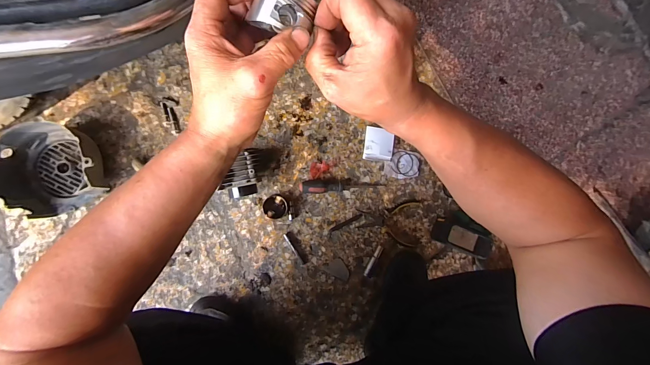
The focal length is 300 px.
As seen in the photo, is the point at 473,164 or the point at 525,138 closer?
the point at 473,164

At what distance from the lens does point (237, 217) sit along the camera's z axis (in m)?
0.650

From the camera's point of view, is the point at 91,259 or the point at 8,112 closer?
the point at 91,259

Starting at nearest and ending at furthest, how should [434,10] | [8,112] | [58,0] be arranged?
1. [58,0]
2. [8,112]
3. [434,10]

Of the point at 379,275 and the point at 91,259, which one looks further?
the point at 379,275

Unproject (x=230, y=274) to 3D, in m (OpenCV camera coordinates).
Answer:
(-0.205, 0.200, 0.641)

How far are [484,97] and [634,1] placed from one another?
1.514ft

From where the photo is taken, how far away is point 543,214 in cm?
26.6

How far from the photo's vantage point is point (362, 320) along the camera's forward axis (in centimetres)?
66.8

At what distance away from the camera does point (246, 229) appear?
2.130 feet

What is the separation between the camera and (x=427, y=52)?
0.696 metres

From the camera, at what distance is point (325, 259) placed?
66.3 cm

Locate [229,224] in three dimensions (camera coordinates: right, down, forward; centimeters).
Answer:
(-20.9, 9.3, 64.8)

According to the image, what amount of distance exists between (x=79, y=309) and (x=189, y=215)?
9.7 cm

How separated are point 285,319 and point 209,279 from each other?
0.187m

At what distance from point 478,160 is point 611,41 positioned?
0.813m

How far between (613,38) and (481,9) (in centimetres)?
34.6

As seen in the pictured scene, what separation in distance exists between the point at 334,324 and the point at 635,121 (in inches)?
34.89

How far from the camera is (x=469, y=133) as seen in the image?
258 mm

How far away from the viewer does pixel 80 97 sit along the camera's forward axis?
2.026ft

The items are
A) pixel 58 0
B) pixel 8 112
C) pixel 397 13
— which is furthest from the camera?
pixel 8 112

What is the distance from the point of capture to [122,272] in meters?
0.227

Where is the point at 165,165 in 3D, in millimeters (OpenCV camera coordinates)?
(-124, -13, 229)
